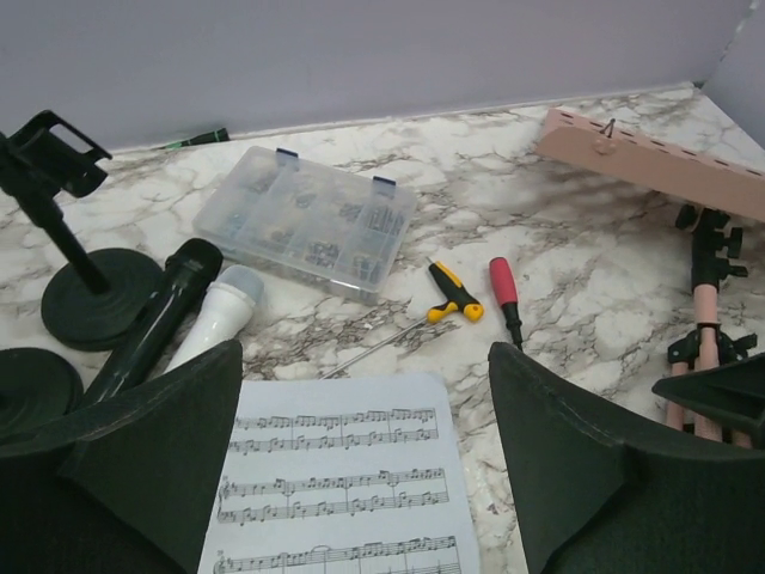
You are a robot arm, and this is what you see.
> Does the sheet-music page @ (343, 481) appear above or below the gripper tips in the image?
Below
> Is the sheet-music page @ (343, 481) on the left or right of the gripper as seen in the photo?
Left
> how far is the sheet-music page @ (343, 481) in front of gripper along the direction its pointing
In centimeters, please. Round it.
5 centimeters
